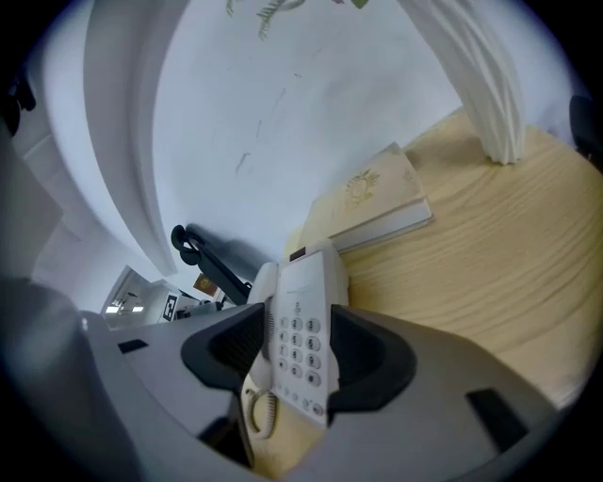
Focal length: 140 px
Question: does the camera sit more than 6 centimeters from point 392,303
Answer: yes

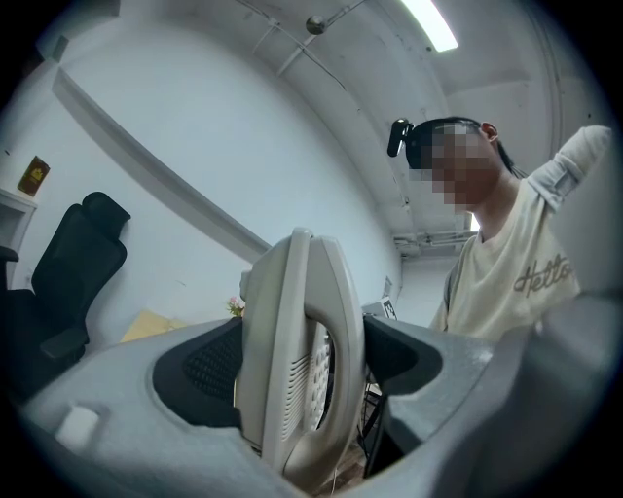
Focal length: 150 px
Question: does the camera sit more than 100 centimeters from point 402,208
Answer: yes

